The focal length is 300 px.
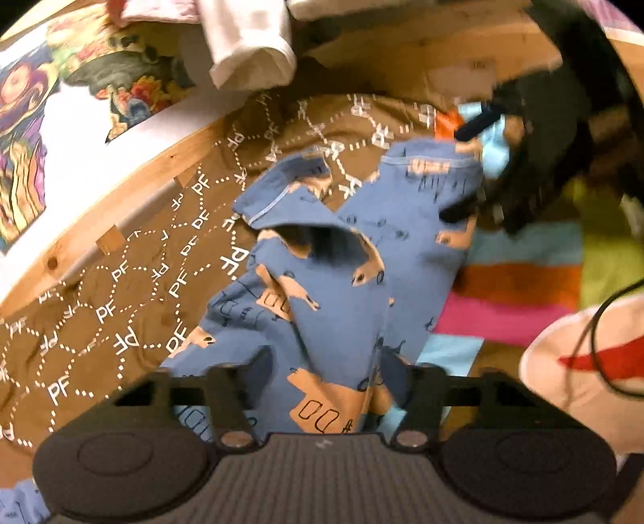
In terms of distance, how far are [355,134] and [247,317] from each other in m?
0.284

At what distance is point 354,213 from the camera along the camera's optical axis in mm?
316

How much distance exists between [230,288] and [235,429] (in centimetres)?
18.5

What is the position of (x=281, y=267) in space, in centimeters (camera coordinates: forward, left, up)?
(25.5, 3.6, 1.0)

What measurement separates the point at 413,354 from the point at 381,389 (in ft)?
0.100

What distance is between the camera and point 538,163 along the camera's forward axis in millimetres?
119

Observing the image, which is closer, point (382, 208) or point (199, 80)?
point (382, 208)

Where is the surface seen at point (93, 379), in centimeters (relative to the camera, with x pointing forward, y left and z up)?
(21.6, 22.8, -9.9)

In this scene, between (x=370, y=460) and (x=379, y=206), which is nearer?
(x=370, y=460)

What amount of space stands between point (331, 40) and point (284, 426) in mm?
663

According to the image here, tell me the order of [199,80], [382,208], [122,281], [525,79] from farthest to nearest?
[199,80] > [122,281] > [382,208] > [525,79]

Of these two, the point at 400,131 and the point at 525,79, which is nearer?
the point at 525,79

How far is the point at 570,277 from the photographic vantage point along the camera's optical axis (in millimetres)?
160

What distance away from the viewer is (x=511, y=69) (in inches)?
13.17

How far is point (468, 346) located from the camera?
0.171m

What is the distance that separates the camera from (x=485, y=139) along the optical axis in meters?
0.279

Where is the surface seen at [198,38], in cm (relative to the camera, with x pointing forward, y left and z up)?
(47.8, 29.4, 55.9)

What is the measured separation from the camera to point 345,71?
48.5 cm

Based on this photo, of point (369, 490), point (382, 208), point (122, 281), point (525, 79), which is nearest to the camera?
point (369, 490)

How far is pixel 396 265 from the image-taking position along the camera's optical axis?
0.814 feet

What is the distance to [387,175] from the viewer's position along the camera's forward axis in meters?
0.326

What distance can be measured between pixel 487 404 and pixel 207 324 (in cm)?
23.1

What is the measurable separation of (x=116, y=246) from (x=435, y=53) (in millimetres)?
648
